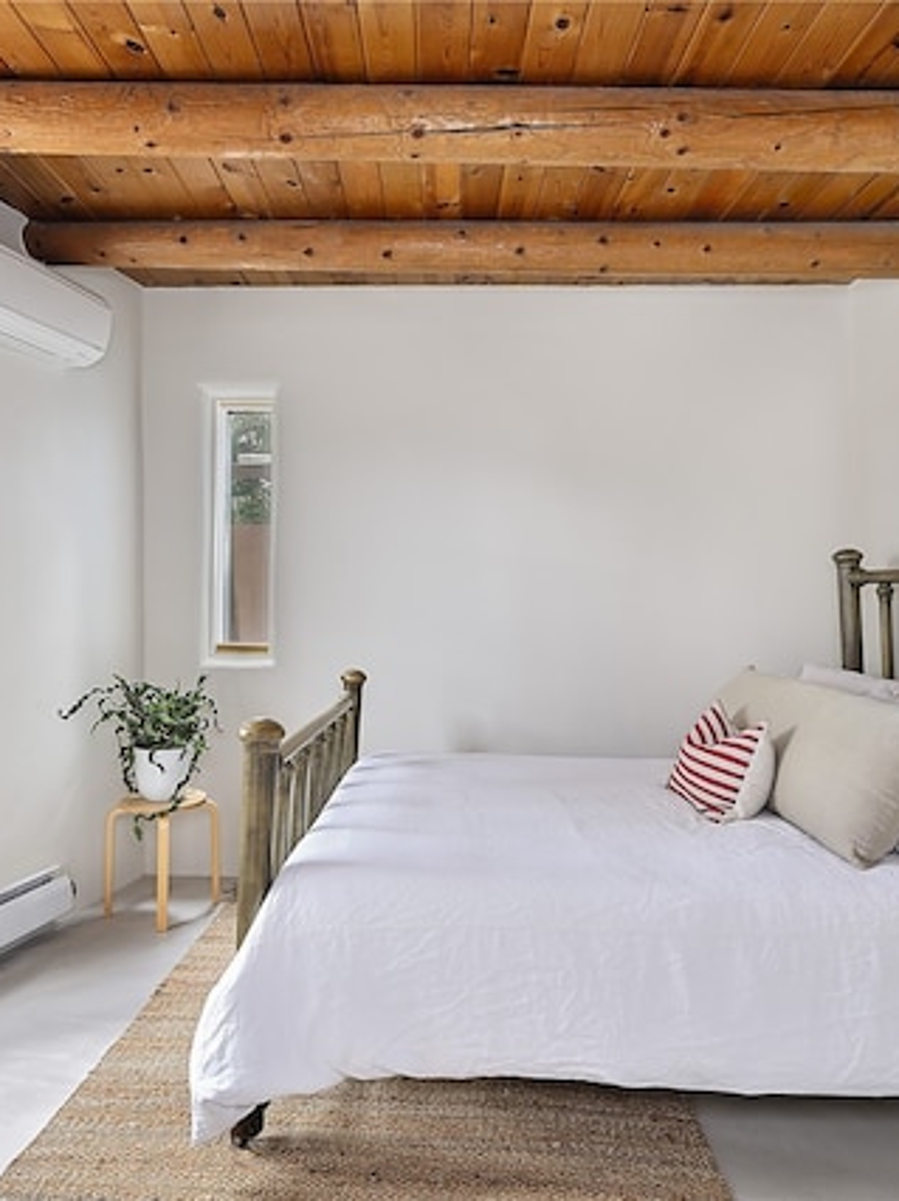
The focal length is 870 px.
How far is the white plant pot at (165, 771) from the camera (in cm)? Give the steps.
Opposite edges: (131, 766), (191, 766)
Real span ~ 21.4 cm
Apparent span = 191 - 131 = 60 px
Distance from the camera = focal length * real span / apparent span = 870 * 21.4 / 60 = 310.3 cm
